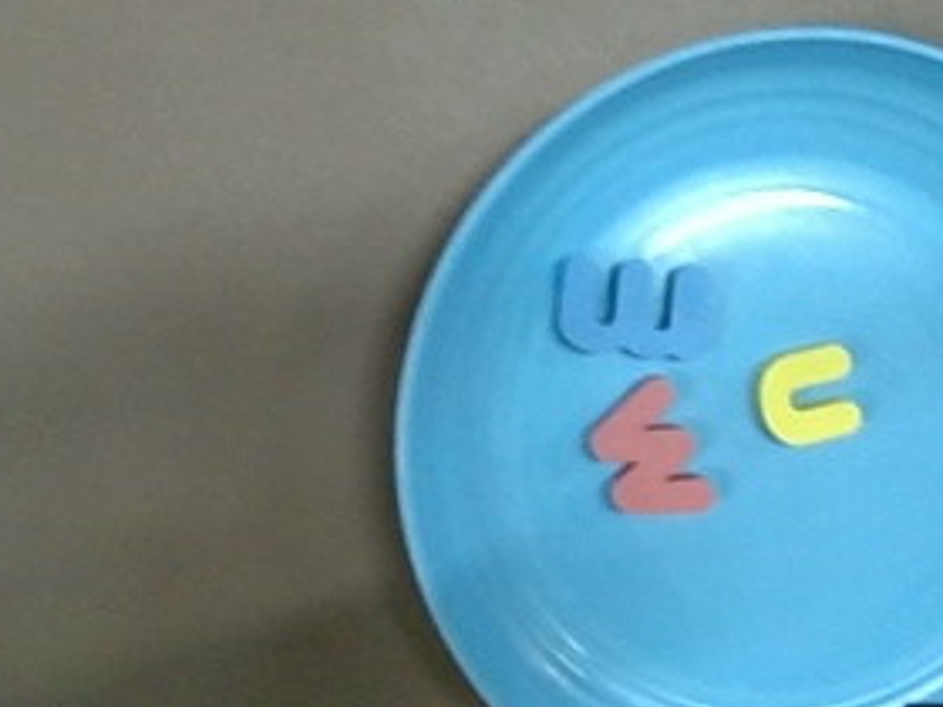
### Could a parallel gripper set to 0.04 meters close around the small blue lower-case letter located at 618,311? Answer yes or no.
yes

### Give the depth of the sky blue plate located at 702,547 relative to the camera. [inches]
13.0 inches

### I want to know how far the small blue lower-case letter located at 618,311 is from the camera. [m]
0.319 meters

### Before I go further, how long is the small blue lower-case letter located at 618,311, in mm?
39 millimeters

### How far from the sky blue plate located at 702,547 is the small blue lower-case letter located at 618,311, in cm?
6.5 centimeters

